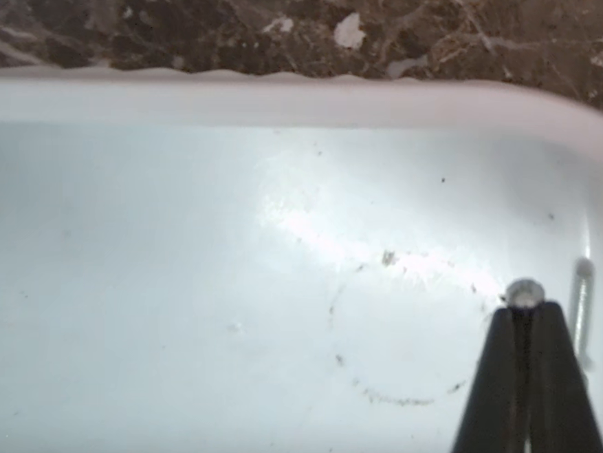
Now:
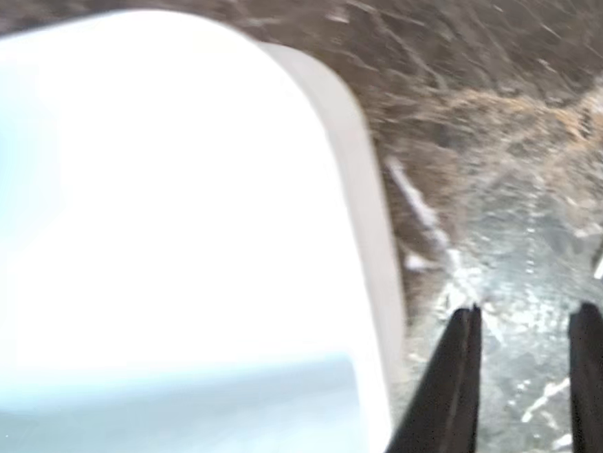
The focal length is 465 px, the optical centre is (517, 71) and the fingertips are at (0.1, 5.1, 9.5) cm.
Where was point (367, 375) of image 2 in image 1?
out of view
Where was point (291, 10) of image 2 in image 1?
[541, 37]
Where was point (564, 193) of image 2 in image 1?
out of view
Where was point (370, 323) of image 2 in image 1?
out of view
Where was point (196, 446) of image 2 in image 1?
out of view
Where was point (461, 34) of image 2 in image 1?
out of view
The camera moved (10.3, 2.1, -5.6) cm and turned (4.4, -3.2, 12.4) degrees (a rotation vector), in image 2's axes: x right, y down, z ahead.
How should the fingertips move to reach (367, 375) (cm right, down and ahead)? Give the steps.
In image 1: out of view, so can't triangulate
Depth ≈ 12.4 cm
Right of the camera ≈ -4.0 cm
Down from the camera ≈ 7.6 cm
Offset = (right, down, depth) - fingertips = (-4.0, 7.6, 12.4) - (0.1, 5.1, 9.5) = (-4.1, 2.5, 2.9) cm
Between the fingers? no
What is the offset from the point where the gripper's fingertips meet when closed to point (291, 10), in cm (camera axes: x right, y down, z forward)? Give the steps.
In image 1: (541, 37)
Lens distortion: small
Corrected for the turn = (541, 37) rotated by (-4.4, 3.2, -12.4) degrees = (563, 65)
Shift in x = 563 - 291 = 272 px
Pixels from centre = 563 - 517 = 46 px
Depth = (focal length · move right - pixels from centre · move ahead) / shift = (465 · 10.3 - 46 · (-5.6)) / 272 = (4789.5 - (-257.6)) / 272 = 5047.1 / 272 = 18.6 cm
Right of the camera ≈ -9.1 cm
Down from the camera ≈ -2.3 cm
Offset = (right, down, depth) - fingertips = (-9.1, -2.3, 18.6) - (0.1, 5.1, 9.5) = (-9.2, -7.4, 9.1) cm
Between the fingers? no
